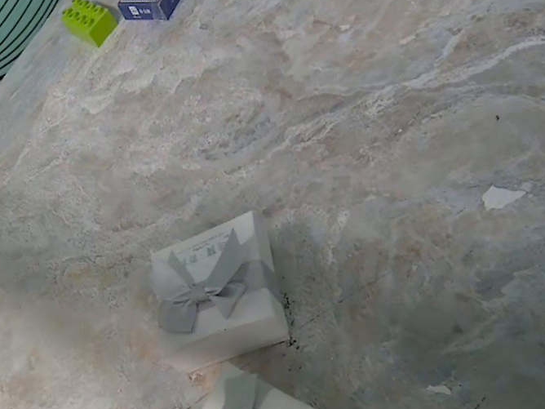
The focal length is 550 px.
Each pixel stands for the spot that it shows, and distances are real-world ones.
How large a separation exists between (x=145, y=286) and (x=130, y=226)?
6.1 centimetres

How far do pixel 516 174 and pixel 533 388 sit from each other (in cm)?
12.3

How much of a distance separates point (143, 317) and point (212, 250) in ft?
0.260

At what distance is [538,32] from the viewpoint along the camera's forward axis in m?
0.416

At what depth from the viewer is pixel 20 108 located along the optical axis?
59.7 cm

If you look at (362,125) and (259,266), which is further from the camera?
(362,125)

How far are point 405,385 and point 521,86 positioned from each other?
0.644ft

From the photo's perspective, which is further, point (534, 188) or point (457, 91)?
point (457, 91)

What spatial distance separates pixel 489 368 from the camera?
0.301 m

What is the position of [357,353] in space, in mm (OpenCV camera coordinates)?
(48, 82, 325)

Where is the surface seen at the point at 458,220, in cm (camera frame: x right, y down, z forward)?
(10.6, 1.2, 35.5)

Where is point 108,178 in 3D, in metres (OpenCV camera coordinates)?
(-0.146, -0.021, 0.481)

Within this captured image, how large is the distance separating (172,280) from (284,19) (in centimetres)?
26.0

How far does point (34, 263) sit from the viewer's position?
17.80 inches

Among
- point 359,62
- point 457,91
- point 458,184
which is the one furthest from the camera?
point 359,62

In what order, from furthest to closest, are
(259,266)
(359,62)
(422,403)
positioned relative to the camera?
(359,62) → (259,266) → (422,403)

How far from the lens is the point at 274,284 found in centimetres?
34.7

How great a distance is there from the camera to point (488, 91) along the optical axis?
40.1 centimetres

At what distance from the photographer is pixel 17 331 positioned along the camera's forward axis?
416mm

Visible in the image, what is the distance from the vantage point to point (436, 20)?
452 mm

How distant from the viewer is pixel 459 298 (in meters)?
0.327

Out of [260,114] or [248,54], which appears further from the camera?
[248,54]

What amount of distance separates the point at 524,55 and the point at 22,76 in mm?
502
